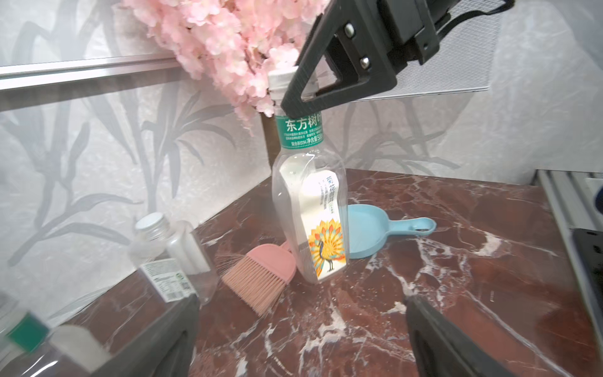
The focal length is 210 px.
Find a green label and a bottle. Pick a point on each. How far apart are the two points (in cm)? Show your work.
Green label: at (300, 132), depth ≈ 18.2 cm
Bottle: at (308, 169), depth ≈ 19.5 cm
Offset across the image ≈ 3.0 cm
Depth offset = 19.5 − 18.2 = 1.3 cm
Total distance = √(offset across the image² + depth offset²) = √(3.0² + 1.3²) = 3.3 cm
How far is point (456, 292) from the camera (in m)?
0.302
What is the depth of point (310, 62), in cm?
14.4
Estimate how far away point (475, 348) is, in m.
0.061
